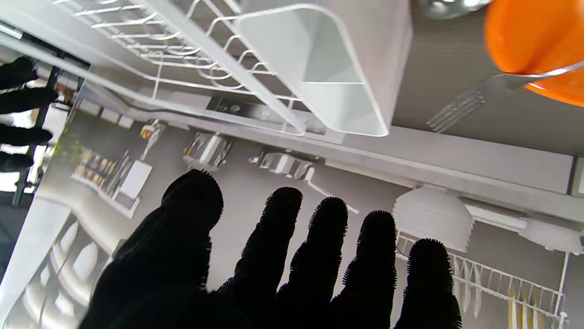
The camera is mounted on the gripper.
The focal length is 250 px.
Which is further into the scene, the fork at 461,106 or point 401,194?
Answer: Point 401,194
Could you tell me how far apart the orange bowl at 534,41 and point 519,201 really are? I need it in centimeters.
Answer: Approx. 30.1 cm
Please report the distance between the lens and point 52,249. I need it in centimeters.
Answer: Approx. 80.1 cm
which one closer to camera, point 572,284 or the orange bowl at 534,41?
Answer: The orange bowl at 534,41
